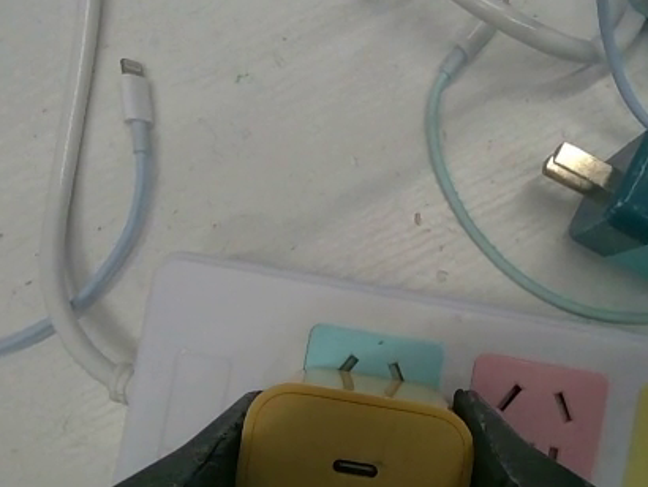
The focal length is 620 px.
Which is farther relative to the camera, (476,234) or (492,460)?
(476,234)

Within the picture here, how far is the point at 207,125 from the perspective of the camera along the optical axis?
7.87 inches

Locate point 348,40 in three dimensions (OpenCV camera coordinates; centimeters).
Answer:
(0.8, -6.3, 19.7)

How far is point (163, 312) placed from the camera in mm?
161

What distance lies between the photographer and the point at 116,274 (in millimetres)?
198

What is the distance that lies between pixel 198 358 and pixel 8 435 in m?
0.081

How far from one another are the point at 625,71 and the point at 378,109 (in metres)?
0.076

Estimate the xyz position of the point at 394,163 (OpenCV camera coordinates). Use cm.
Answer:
(2.2, -2.4, 19.0)

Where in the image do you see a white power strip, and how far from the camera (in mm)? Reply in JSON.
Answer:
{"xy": [215, 326], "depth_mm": 159}

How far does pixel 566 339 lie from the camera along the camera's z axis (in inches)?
5.77

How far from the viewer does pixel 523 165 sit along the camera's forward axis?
0.603ft

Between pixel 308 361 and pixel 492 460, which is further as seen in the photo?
pixel 308 361

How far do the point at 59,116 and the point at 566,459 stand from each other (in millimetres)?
181

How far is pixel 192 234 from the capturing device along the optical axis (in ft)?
0.643

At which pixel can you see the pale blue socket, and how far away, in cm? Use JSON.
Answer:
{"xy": [373, 353], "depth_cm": 15.1}

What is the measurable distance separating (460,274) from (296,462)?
0.300 feet

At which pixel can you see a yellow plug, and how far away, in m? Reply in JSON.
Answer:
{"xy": [354, 465], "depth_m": 0.107}

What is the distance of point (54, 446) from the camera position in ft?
0.634

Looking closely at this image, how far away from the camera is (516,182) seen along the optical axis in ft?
0.602

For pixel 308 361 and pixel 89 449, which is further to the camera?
pixel 89 449
